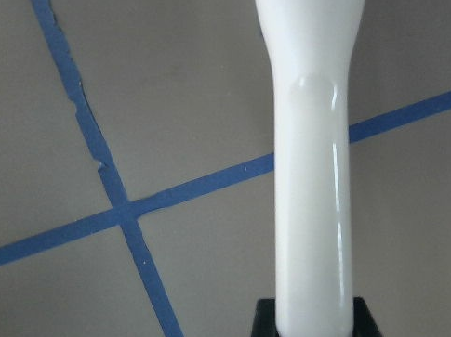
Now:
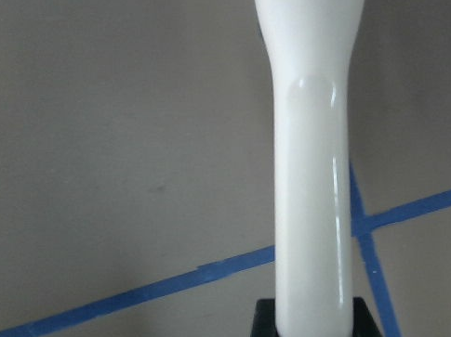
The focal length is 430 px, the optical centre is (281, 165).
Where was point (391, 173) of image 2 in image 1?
[154, 154]
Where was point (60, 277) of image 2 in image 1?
out of view
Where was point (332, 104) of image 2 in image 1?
moved
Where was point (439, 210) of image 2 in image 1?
[212, 192]
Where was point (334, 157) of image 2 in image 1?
moved
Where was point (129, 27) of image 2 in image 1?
out of view
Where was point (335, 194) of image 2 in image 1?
moved
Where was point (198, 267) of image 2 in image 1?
out of view
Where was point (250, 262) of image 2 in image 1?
[4, 257]
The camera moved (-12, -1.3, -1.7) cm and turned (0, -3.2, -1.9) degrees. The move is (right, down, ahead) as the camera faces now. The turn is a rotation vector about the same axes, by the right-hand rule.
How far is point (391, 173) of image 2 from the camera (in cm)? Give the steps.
Match in image 1: (154, 154)
Lens distortion: small
Corrected for the turn = (154, 154) rotated by (0, 3.2, 1.9) degrees = (180, 150)
Parallax in x = 180 - 391 = -211 px
Pixels from centre = 180 - 281 = -101 px
Depth = (focal length * move right - pixels from centre * move ahead) / parallax = (430 * (-12) - (-101) * (-1.7)) / (-211) = (-5160 - 171.7) / (-211) = -5331.7 / (-211) = 25.3 cm
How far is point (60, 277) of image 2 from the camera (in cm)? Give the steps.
Match in image 1: out of view, so can't triangulate
Depth ~ 25.4 cm
